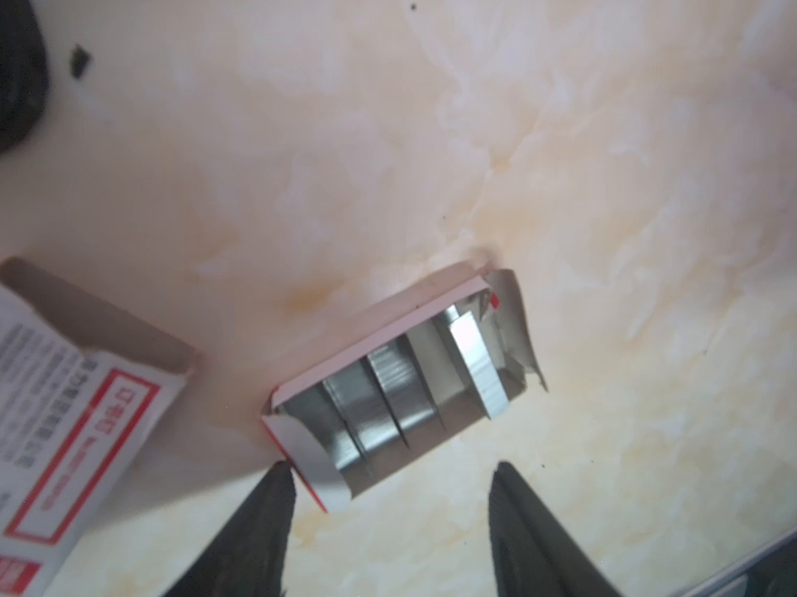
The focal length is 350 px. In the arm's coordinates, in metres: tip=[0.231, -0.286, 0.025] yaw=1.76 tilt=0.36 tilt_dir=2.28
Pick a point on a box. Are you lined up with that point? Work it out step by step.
Box: pixel (429, 365)
Going straight down, the gripper lands at: (369, 438)
Gap right in the picture ≈ 0.019 m
Gap up in the picture ≈ 0.021 m
Picture right, in the arm's axes = (cos(yaw), sin(yaw)) = (cos(1.76), sin(1.76)) = (-0.188, 0.982)
Picture up, in the arm's axes = (-sin(yaw), cos(yaw)) = (-0.982, -0.188)
Move = gap right × picture right + gap up × picture up = 0.019 × (-0.188, 0.982) + 0.021 × (-0.982, -0.188) = (-0.024, 0.015) m
Target = tip + move = (0.231, -0.286) + (-0.024, 0.015) = (0.207, -0.271) m
Length of the move = √((-0.024)² + 0.015²) = 0.028 m
Lined up (within 0.02 m)? 0.028 ≥ 0.02, so no
